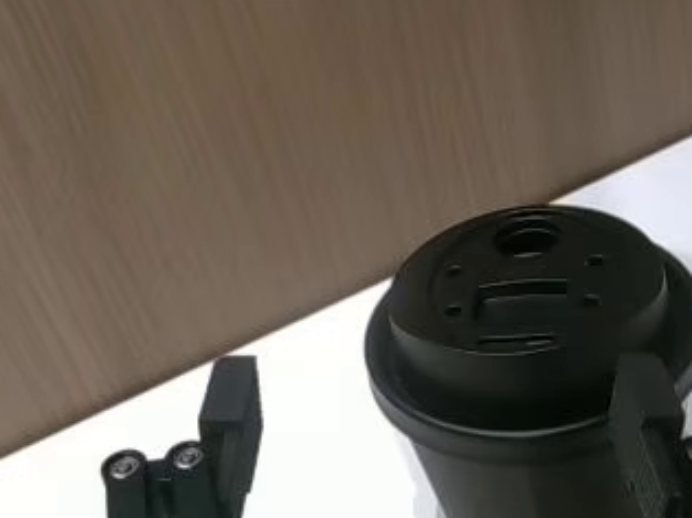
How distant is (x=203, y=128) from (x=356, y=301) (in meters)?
0.11

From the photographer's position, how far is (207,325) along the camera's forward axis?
40.3cm

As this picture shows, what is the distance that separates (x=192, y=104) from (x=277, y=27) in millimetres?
47

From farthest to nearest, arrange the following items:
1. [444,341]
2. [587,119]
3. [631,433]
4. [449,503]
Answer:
1. [587,119]
2. [449,503]
3. [444,341]
4. [631,433]

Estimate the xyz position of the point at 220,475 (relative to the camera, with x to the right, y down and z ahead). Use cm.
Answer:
(-2.2, 3.8, 15.8)

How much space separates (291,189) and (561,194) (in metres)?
0.15

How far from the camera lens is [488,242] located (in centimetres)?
23.3

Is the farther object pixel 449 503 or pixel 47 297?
pixel 47 297

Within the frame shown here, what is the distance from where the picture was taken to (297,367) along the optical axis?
390 mm

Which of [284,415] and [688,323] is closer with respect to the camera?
[688,323]

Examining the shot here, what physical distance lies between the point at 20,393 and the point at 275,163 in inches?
5.75

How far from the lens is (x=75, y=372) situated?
0.39 m

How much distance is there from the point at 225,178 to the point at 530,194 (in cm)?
16.4

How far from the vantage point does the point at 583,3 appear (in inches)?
16.04

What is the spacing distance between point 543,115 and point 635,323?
0.25 metres

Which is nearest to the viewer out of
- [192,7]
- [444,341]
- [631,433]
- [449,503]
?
[631,433]

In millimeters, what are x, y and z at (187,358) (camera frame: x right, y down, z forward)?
(-72, 45, 407)

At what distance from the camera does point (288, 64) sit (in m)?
0.36

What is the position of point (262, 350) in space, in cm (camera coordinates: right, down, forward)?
(-3.8, 4.2, 40.7)

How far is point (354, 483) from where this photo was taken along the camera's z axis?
12.91 inches

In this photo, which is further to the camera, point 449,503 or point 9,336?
point 9,336

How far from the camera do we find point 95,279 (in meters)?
0.37

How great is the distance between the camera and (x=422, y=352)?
202mm
